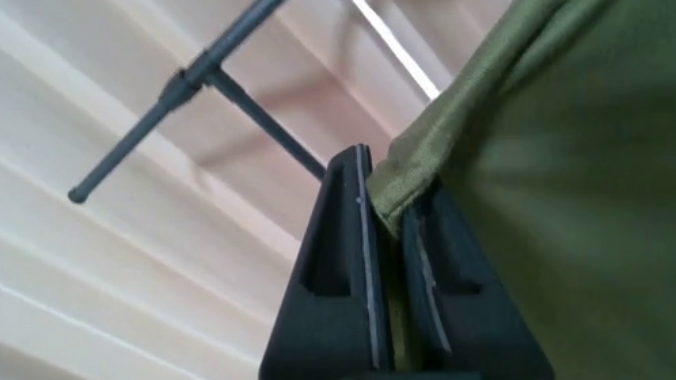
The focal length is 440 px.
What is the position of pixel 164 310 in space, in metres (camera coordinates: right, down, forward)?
(-0.417, 0.288, 1.085)

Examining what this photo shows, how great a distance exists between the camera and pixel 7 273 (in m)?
0.970

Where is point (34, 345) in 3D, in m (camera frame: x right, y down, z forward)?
(-0.755, 0.387, 1.122)

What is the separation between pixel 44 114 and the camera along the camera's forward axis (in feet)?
2.449

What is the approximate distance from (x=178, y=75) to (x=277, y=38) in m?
0.225

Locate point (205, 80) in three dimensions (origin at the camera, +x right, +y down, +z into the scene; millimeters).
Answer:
(-160, -132, 537)

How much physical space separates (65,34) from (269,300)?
0.696m

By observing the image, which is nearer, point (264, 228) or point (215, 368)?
point (264, 228)

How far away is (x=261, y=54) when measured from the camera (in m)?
0.709

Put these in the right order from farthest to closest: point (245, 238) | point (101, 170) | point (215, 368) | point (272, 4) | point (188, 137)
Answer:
point (215, 368)
point (245, 238)
point (188, 137)
point (101, 170)
point (272, 4)

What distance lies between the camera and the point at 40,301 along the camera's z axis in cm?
103.4

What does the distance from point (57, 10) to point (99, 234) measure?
0.456 m

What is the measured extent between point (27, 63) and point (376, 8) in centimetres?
54.0

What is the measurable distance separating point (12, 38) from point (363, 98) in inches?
21.58

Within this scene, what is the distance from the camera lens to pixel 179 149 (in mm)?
778

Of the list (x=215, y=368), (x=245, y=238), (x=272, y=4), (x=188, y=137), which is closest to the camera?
(x=272, y=4)

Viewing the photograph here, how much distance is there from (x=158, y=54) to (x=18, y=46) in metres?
0.200

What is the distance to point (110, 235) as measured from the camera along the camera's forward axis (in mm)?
927

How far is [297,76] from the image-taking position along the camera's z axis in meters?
0.744

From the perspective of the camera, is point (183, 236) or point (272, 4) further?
point (183, 236)

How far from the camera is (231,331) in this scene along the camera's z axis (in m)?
1.157

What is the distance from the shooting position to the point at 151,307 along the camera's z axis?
107.8 cm
